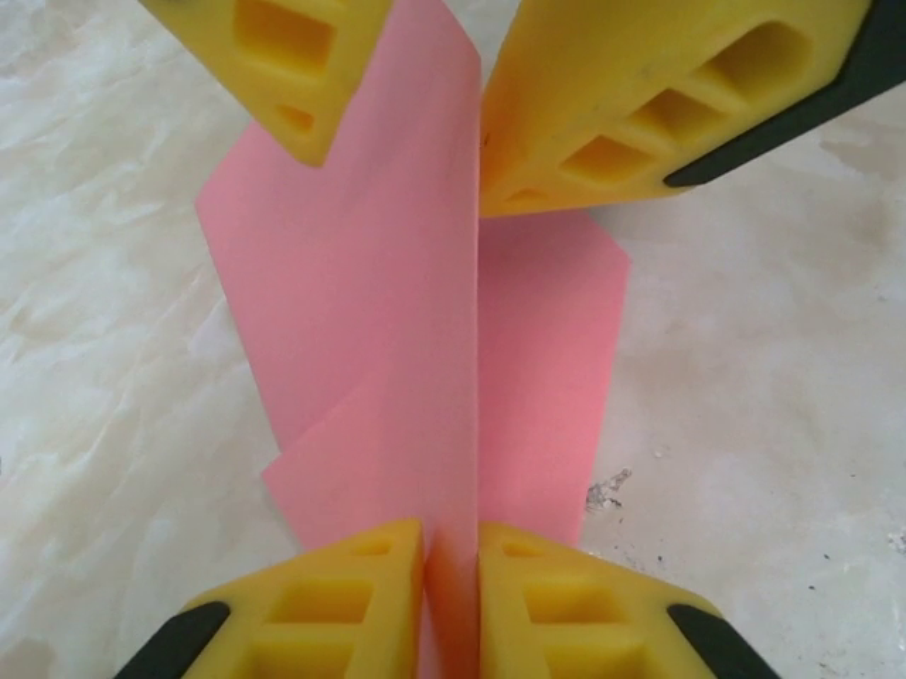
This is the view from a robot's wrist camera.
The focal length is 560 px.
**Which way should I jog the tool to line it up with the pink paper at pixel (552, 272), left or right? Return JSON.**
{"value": "right"}

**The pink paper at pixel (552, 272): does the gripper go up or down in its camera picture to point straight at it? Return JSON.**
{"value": "up"}

